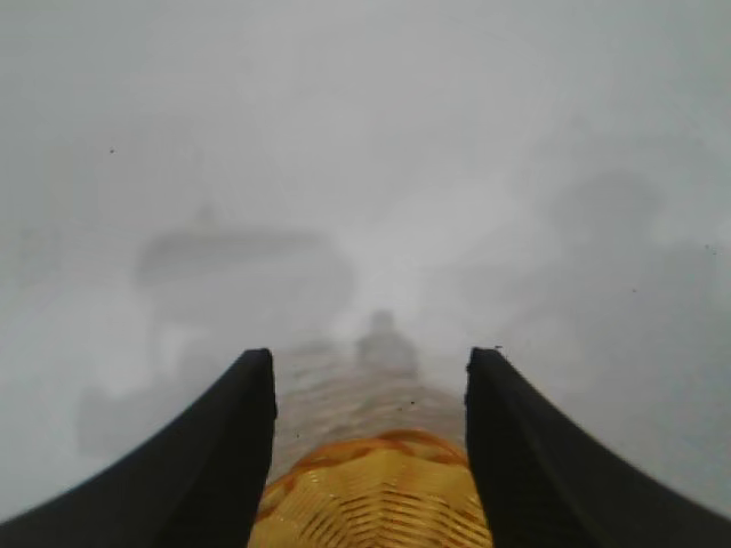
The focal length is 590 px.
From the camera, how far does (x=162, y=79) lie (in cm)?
26.2

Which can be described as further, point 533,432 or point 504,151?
point 504,151

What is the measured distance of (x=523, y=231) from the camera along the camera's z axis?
25.8 centimetres

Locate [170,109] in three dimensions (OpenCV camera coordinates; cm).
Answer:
(-8.9, -6.6, 26.0)

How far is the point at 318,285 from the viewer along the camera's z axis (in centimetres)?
25.3

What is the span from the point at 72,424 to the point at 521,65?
24.6 cm

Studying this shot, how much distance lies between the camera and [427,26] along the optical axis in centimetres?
26.9

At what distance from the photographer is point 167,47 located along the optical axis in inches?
10.46

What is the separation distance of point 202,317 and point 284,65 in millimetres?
117

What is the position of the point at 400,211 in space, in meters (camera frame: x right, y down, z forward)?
(0.012, -0.021, 0.258)

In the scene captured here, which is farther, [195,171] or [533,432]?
[195,171]

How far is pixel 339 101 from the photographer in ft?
0.861

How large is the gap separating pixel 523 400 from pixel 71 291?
215mm

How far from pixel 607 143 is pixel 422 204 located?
0.286 ft

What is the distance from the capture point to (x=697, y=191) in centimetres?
26.1

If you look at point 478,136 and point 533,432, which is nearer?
point 533,432

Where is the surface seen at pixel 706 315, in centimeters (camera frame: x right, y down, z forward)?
(14.3, 2.4, 25.4)

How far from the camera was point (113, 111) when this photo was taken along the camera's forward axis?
0.852 feet

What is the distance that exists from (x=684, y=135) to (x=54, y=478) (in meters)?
0.305

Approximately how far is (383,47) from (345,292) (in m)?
0.112

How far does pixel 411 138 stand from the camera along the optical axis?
0.857 feet
